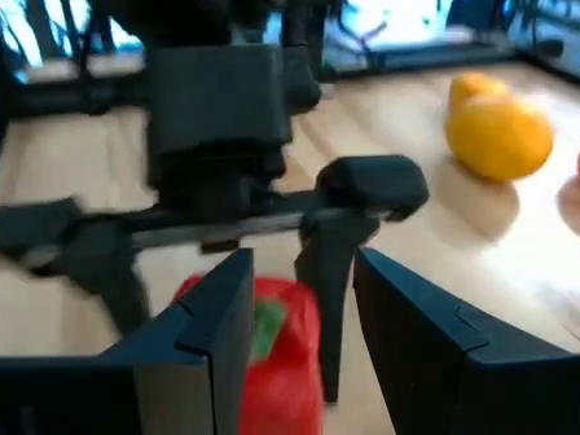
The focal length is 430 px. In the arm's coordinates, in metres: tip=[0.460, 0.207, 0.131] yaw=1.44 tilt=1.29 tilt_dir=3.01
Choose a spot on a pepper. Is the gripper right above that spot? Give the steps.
Pepper: at (280, 348)
Where the gripper would land: (309, 380)
Error right in the image ≈ -0.010 m
Error up in the image ≈ 0.009 m
Image right, in the arm's axes = (cos(yaw), sin(yaw)) = (cos(1.44), sin(1.44)) = (0.130, 0.991)
Image up, in the arm's axes = (-sin(yaw), cos(yaw)) = (-0.991, 0.130)
Move = error right × image right + error up × image up = -0.010 × (0.130, 0.991) + 0.009 × (-0.991, 0.130) = (-0.010, -0.009) m
New position = tip + move = (0.460, 0.207) + (-0.010, -0.009) = (0.450, 0.198) m
Length of the move = √((-0.010)² + (-0.009)²) = 0.013 m
Lined up (within 0.02 m)? 0.013 < 0.02, so yes
